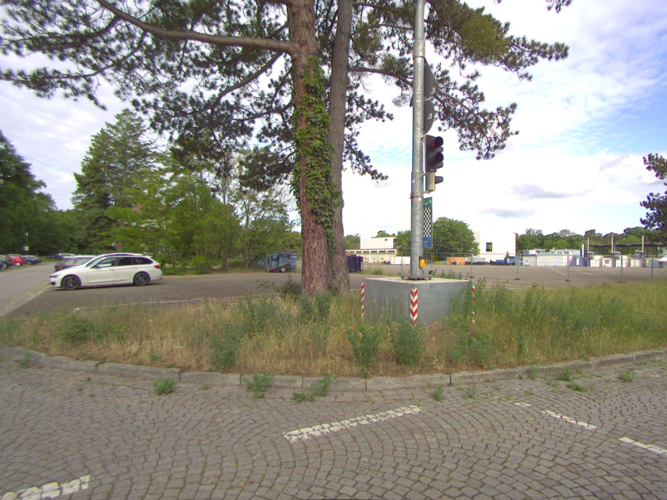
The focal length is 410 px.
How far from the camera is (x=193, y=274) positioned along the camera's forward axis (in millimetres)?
25385

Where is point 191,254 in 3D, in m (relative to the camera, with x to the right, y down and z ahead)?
(-10.26, 0.31, 29.92)

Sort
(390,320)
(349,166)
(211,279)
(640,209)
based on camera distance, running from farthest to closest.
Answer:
(640,209) → (211,279) → (349,166) → (390,320)

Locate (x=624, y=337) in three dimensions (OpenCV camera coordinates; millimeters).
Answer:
(4983, 1439, 6902)

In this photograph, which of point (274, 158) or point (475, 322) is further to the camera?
point (274, 158)

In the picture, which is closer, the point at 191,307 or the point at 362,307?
the point at 362,307

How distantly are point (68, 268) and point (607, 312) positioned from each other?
1991 centimetres

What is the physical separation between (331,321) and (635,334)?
5333 millimetres

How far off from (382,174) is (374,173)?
32 centimetres

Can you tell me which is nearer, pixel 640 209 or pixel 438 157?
pixel 438 157

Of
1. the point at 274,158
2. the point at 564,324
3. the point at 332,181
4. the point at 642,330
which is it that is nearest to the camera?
the point at 564,324

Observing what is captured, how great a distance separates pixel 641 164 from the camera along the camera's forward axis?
3686 centimetres

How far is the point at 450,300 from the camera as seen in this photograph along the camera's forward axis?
21.6 feet

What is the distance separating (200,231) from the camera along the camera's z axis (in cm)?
3151

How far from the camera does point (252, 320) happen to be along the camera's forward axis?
21.9ft

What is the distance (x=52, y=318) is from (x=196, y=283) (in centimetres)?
1148

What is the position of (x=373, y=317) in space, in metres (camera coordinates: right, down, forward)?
(0.65, 1.06, 6.69)

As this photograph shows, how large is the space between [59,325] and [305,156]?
5.71 metres

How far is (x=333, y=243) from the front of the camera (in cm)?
1074

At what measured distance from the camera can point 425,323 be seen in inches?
250

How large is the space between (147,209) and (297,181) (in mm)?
22897

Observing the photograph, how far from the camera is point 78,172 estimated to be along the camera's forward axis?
3186 inches

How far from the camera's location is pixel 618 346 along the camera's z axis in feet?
21.5
